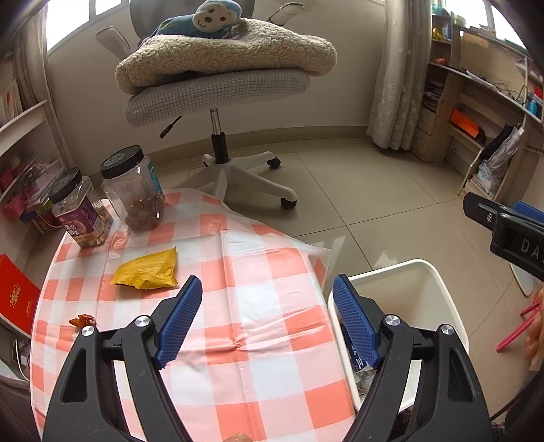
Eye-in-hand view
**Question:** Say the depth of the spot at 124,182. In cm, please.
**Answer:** 30.5 centimetres

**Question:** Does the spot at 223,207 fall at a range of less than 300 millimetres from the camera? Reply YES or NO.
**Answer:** NO

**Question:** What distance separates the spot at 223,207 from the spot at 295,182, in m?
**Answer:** 0.529 metres

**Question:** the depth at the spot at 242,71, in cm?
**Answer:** 37.0 centimetres

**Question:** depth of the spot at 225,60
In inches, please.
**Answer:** 13.1 inches

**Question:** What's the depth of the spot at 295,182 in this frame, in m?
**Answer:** 0.927 metres

